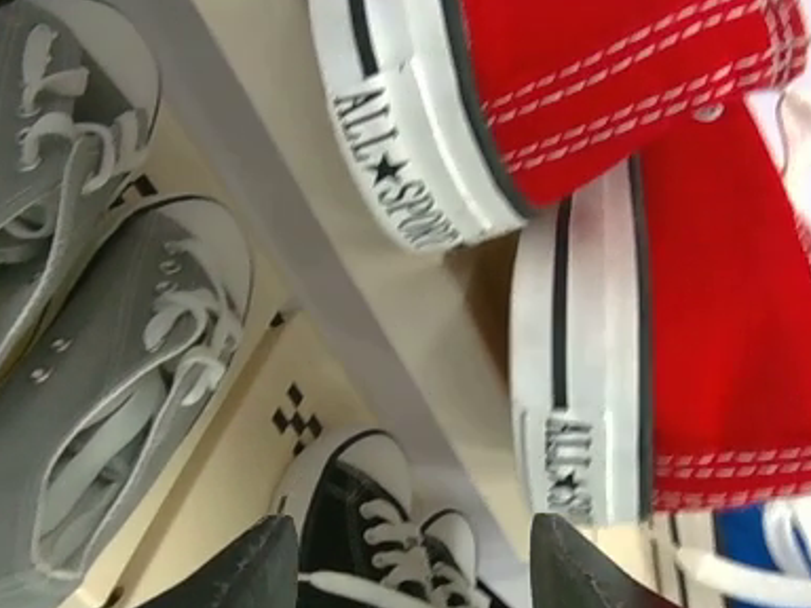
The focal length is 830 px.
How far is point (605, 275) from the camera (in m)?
0.17
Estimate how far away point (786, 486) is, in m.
0.16
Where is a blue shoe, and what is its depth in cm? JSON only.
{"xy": [790, 575], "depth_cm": 27.7}
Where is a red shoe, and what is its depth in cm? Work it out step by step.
Location: (505, 58)
Edges: (326, 86), (776, 86)
Span in the image = 776 - 326 = 450 px
True span ≈ 7.4 cm
Depth = focal length * true span / span in the image = 830 * 7.4 / 450 = 13.6 cm
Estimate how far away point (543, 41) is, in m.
0.13
